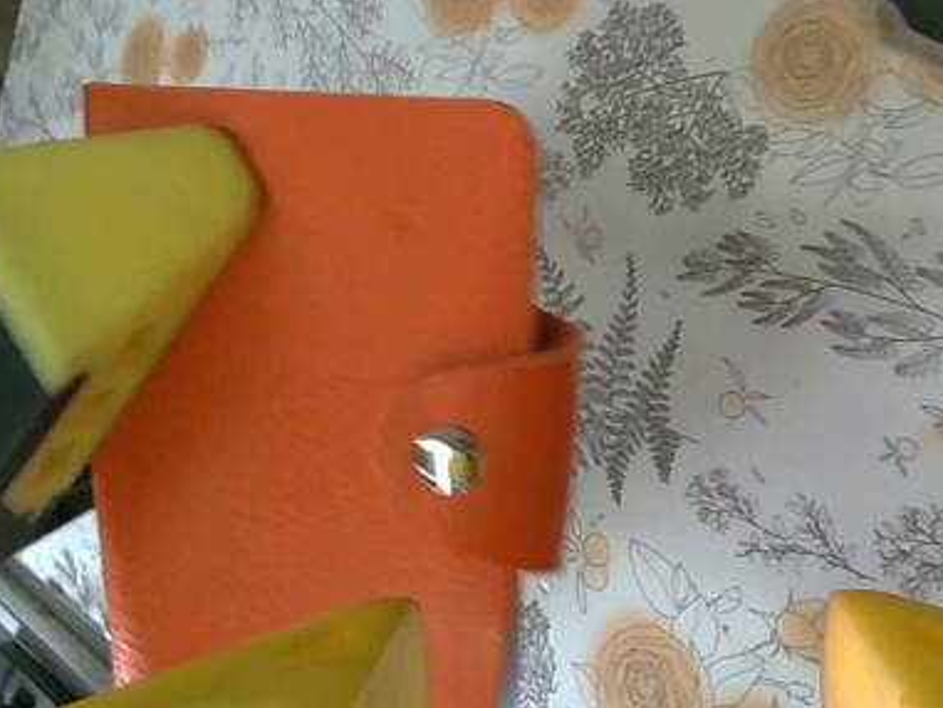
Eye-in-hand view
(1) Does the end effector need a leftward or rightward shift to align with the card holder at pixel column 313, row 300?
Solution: Left.
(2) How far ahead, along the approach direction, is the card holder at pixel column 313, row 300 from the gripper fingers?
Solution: Around 0.061 m.
